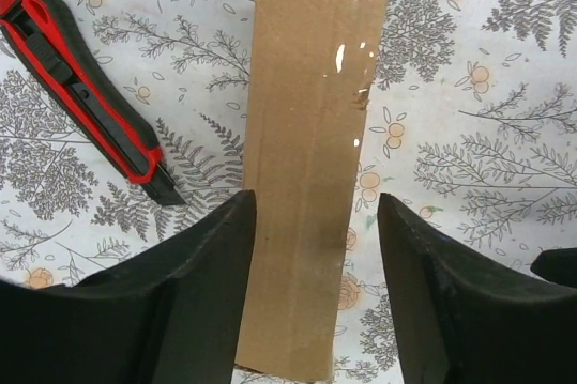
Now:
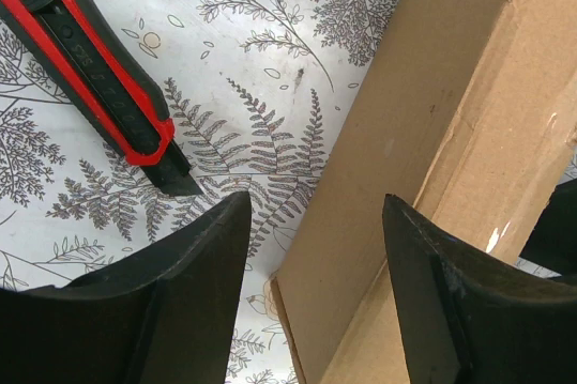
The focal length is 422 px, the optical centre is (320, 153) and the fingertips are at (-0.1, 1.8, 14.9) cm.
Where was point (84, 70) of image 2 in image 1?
[97, 119]
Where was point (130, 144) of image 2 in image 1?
[131, 169]
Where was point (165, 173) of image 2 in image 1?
[157, 189]
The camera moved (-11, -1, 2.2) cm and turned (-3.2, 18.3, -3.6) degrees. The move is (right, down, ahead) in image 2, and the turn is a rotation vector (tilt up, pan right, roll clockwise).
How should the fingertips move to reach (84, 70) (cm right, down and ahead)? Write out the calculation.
Same point in image 1: (97, 119)
Lens distortion: small
Without the rotation = (97, 119) rotated by (3.2, -18.3, 3.6) degrees = (-118, 59)
Parallax in x = -118 - 84 = -202 px
Pixels from centre = -118 - 320 = -438 px
Depth = (focal length × move right - pixels from centre × move ahead) / parallax = (422 × (-11) - (-438) × 2.2) / (-202) = (-4642 - (-963.6)) / (-202) = -3678.4 / (-202) = 18.2 cm
Right of the camera ≈ -10.3 cm
Down from the camera ≈ -3.7 cm
From the fingertips = (right, down, depth) - fingertips = (-10.3, -3.7, 18.2) - (-0.1, 1.8, 14.9) = (-10.2, -5.5, 3.3) cm
Between the fingers? no
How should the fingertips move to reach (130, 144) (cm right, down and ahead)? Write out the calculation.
Same point in image 1: (131, 169)
Lens distortion: small
Without the rotation = (131, 169) rotated by (3.2, -18.3, 3.6) degrees = (-66, 127)
Parallax in x = -66 - 130 = -196 px
Pixels from centre = -66 - 320 = -386 px
Depth = (focal length × move right - pixels from centre × move ahead) / parallax = (422 × (-11) - (-386) × 2.2) / (-196) = (-4642 - (-849.2)) / (-196) = -3792.8 / (-196) = 19.4 cm
Right of the camera = (x - centre x) × depth / focal length = (130 - 320) × 19.4 / 422 = -8.7 cm
Down from the camera = (y - centre y) × depth / focal length = (144 - 153) × 19.4 / 422 = -0.4 cm
From the fingertips = (right, down, depth) - fingertips = (-8.7, -0.4, 19.4) - (-0.1, 1.8, 14.9) = (-8.6, -2.2, 4.5) cm
Between the fingers? no
